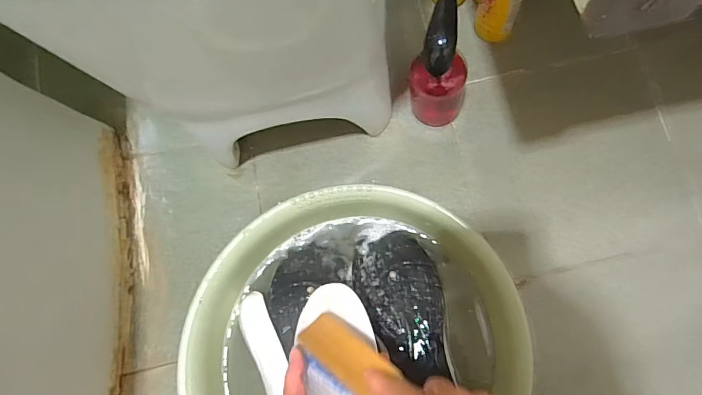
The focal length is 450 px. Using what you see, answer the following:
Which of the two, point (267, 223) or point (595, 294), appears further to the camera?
point (595, 294)

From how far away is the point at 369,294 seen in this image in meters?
0.53

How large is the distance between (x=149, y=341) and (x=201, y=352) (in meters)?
0.18

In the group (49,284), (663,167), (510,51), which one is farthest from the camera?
(510,51)

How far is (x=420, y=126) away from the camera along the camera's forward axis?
0.67 metres

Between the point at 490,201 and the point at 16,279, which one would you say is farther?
the point at 490,201

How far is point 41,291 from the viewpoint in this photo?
20.65 inches

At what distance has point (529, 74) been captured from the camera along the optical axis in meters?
0.68

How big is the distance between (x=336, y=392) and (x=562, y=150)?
464mm

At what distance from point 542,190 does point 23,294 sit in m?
0.63

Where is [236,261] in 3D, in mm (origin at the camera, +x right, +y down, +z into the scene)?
(-126, 71, 527)

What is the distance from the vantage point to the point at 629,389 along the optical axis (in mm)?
558

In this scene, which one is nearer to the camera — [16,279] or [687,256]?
[16,279]

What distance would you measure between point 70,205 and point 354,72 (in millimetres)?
385

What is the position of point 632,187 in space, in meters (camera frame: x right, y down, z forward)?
(0.403, -0.015, 0.608)

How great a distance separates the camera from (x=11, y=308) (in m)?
0.48

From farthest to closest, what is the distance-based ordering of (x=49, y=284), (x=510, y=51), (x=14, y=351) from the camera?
(x=510, y=51) → (x=49, y=284) → (x=14, y=351)

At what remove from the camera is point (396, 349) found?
507 mm

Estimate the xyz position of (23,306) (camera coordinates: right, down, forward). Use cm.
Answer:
(-32.5, 10.9, 49.7)

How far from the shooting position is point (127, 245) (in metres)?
0.68

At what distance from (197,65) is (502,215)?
432mm

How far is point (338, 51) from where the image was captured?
482 mm

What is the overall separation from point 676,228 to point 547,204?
0.18 meters
